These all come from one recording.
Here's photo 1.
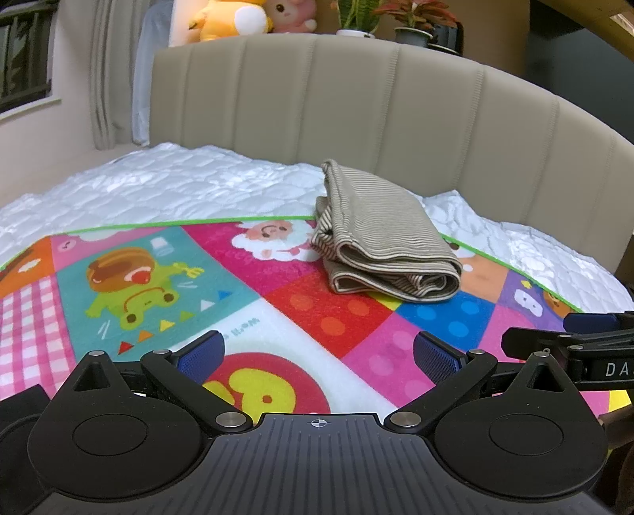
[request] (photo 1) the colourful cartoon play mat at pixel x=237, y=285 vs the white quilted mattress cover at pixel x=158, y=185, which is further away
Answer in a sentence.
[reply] Comparing the white quilted mattress cover at pixel x=158, y=185 and the colourful cartoon play mat at pixel x=237, y=285, the more distant object is the white quilted mattress cover.
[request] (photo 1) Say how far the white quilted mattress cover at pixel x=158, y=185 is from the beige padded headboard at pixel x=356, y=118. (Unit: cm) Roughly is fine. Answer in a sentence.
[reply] The vector from the white quilted mattress cover at pixel x=158, y=185 to the beige padded headboard at pixel x=356, y=118 has a length of 42 centimetres.
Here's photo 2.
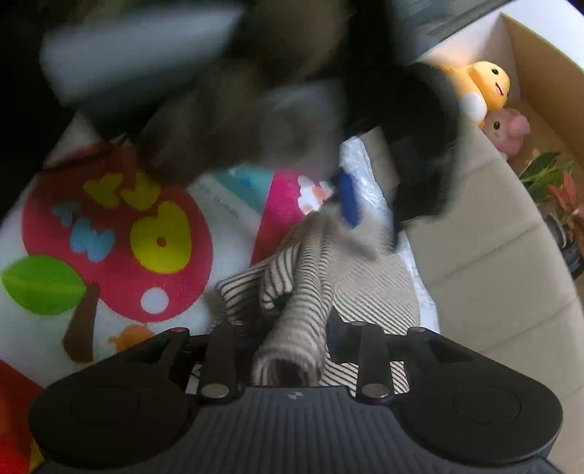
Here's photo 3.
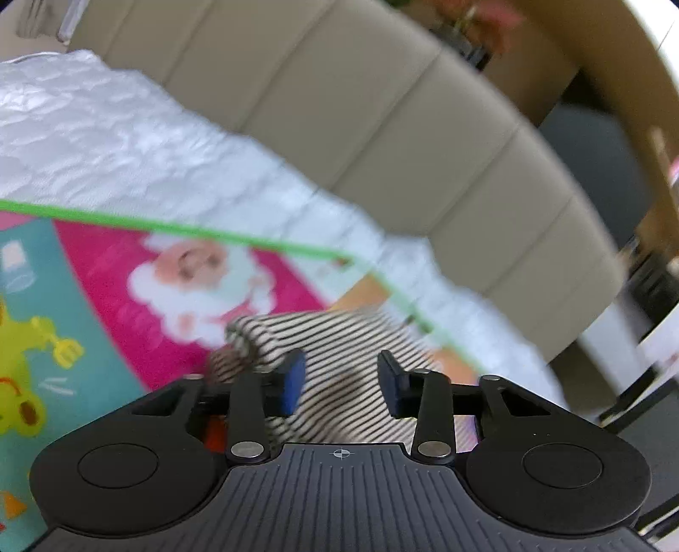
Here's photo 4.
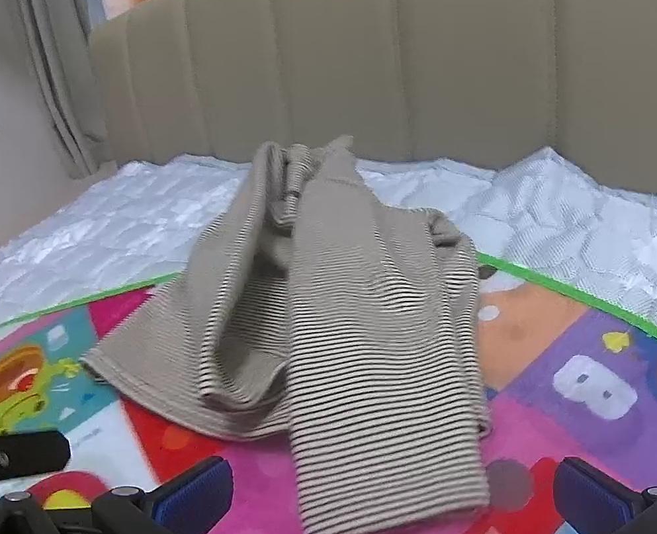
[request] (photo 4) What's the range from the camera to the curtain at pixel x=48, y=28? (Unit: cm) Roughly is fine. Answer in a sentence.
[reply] The distance between the lens and the curtain at pixel x=48, y=28 is 135 centimetres.
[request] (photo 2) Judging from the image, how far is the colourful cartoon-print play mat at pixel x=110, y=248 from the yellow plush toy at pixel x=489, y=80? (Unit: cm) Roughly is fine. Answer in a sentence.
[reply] The segment joining the colourful cartoon-print play mat at pixel x=110, y=248 and the yellow plush toy at pixel x=489, y=80 has a length of 112 centimetres.
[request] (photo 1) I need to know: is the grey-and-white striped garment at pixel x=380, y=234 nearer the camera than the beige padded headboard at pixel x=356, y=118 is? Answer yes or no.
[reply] yes
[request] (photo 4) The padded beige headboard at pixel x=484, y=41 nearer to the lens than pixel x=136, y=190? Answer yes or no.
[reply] yes
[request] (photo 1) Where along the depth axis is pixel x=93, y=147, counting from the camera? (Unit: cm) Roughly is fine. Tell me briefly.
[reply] Along the camera's viewing axis, pixel x=93, y=147 is 115 centimetres out.
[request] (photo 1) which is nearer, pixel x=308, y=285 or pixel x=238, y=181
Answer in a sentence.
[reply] Comparing pixel x=308, y=285 with pixel x=238, y=181, the nearer to the camera is pixel x=308, y=285.
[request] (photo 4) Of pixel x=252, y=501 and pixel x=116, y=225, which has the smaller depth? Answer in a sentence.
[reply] Of pixel x=252, y=501 and pixel x=116, y=225, the one in front from the camera's view is pixel x=252, y=501.
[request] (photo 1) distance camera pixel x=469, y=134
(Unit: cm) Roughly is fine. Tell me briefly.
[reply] The distance between the lens and pixel x=469, y=134 is 50 centimetres.
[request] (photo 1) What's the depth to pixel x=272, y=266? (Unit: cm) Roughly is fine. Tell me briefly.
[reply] The distance from the camera to pixel x=272, y=266 is 32 centimetres.
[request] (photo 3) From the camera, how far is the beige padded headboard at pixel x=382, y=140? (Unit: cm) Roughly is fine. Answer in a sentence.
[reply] The beige padded headboard at pixel x=382, y=140 lies at roughly 46 centimetres from the camera.
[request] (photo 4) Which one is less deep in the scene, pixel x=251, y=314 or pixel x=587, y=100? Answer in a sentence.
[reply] Of pixel x=587, y=100 and pixel x=251, y=314, the one nearer the lens is pixel x=251, y=314.
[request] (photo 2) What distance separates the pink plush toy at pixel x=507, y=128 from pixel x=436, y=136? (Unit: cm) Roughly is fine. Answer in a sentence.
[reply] The pink plush toy at pixel x=507, y=128 and pixel x=436, y=136 sit about 115 centimetres from each other.
